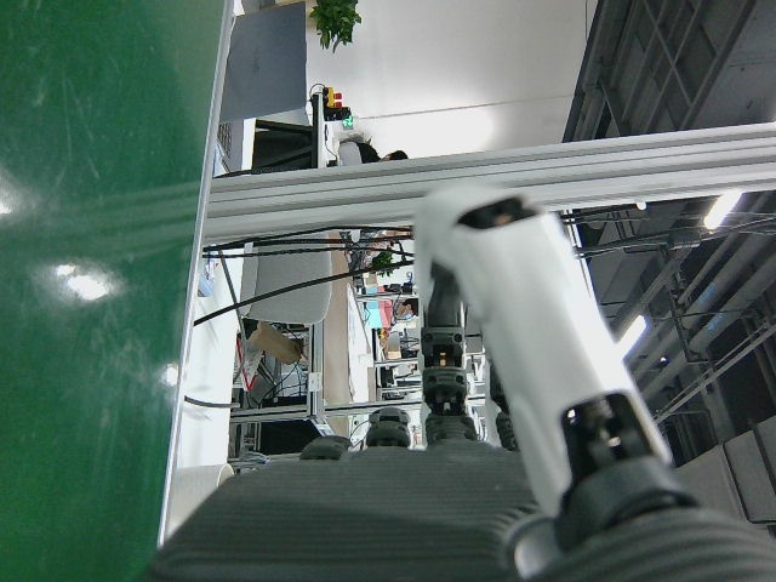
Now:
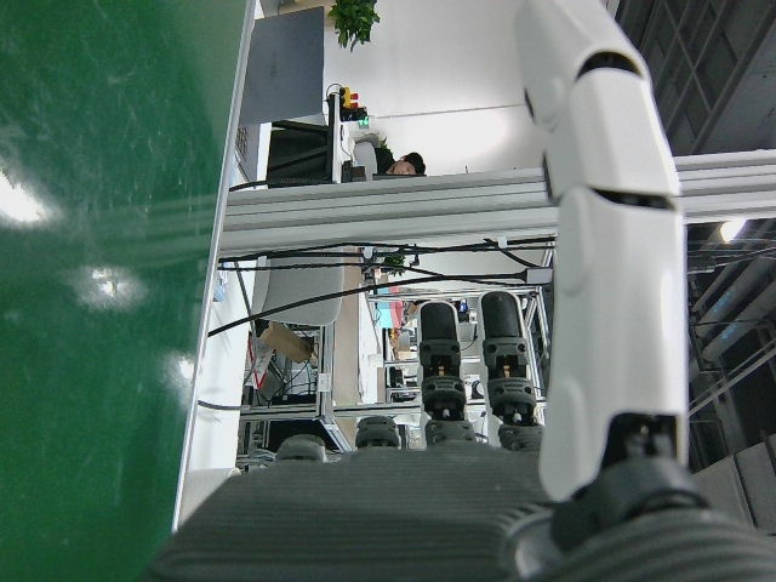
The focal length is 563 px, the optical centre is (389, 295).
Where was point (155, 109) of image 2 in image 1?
[135, 76]
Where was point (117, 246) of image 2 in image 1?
[97, 211]
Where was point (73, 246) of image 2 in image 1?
[50, 205]
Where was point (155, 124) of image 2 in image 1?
[135, 91]
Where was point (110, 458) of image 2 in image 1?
[95, 430]
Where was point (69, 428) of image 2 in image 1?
[50, 394]
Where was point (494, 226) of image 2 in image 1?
hidden
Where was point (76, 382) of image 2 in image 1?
[57, 347]
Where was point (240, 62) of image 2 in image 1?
[222, 42]
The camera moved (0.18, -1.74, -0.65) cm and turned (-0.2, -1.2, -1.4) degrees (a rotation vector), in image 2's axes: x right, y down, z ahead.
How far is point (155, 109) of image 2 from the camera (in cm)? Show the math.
In image 1: (135, 76)
Lens distortion: small
Corrected for the turn = (135, 76) rotated by (0.2, 1.2, 1.4) degrees = (154, 70)
Parallax in y = 70 - 109 = -39 px
Pixels from centre = 70 - 295 = -225 px
Depth = (focal length · move down - pixels from centre · move ahead) / parallax = (563 · (-1.74) - (-225) · (-0.65)) / (-39) = (-979.62 - 146.25) / (-39) = -1125.87 / (-39) = 28.9 cm
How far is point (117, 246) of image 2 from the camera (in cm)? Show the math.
In image 1: (97, 211)
Lens distortion: small
Corrected for the turn = (97, 211) rotated by (0.2, 1.2, 1.4) degrees = (114, 203)
Parallax in y = 203 - 246 = -43 px
Pixels from centre = 203 - 295 = -92 px
Depth = (focal length · move down - pixels from centre · move ahead) / parallax = (563 · (-1.74) - (-92) · (-0.65)) / (-43) = (-979.62 - 59.8) / (-43) = -1039.42 / (-43) = 24.2 cm
